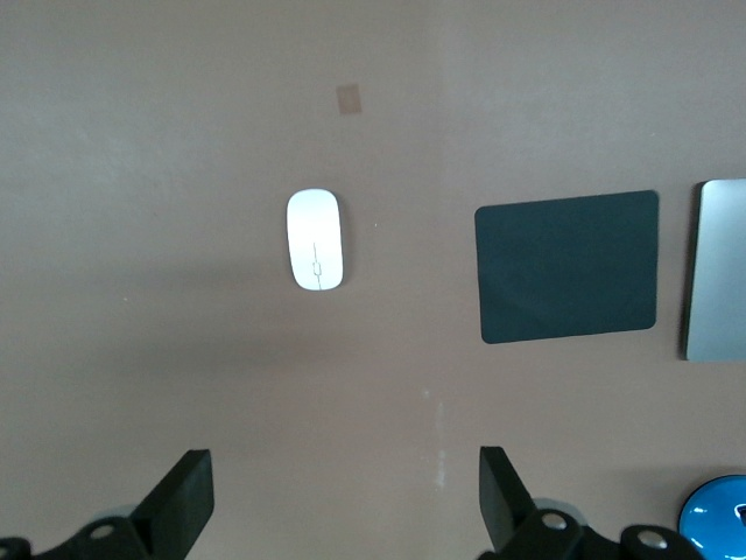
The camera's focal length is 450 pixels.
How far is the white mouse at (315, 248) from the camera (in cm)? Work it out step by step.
Physical span: about 11.3 cm
Edge pixels: (311, 189), (318, 289)
Apparent span = sqrt((318 - 311)^2 + (289 - 189)^2) = 100 px
Depth = focal length * physical span / apparent span = 450 * 11.3 / 100 = 50.9 cm
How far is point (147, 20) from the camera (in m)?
0.46
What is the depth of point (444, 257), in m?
0.52
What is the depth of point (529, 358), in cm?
54.5
